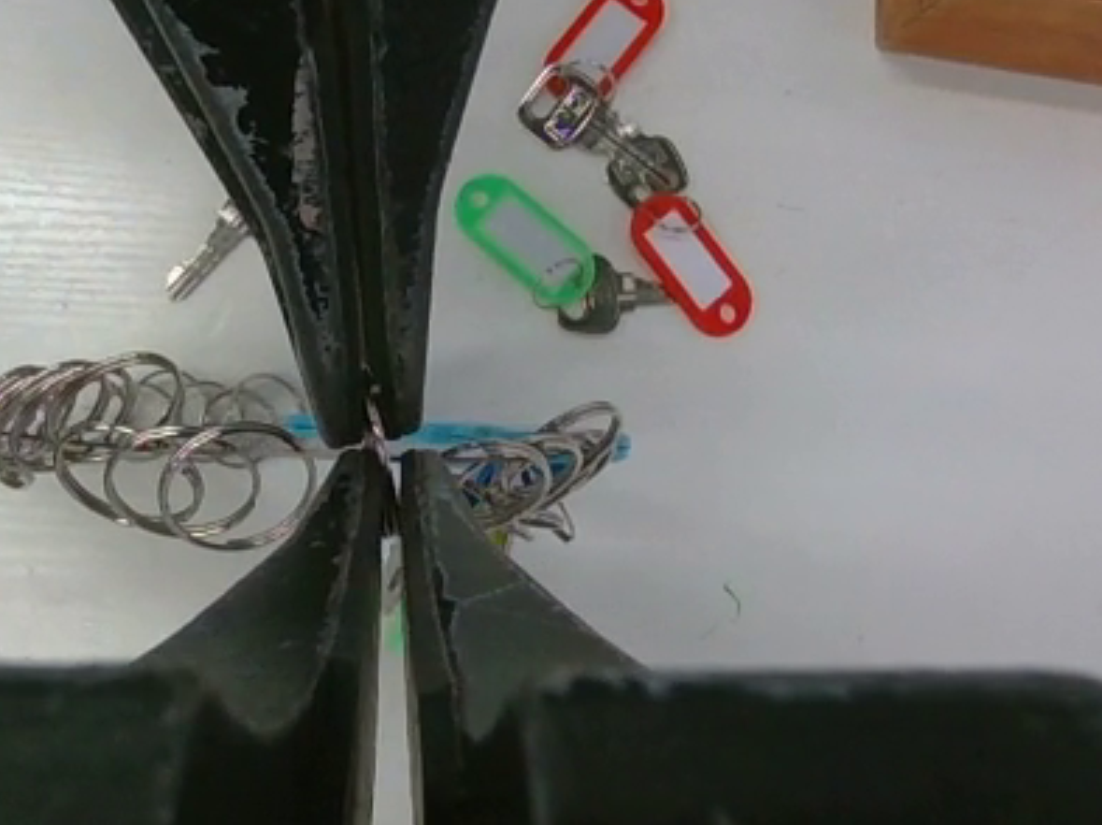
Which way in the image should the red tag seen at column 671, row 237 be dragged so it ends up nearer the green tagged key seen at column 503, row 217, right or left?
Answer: left
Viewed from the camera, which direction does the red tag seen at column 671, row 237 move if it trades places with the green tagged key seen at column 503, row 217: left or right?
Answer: left
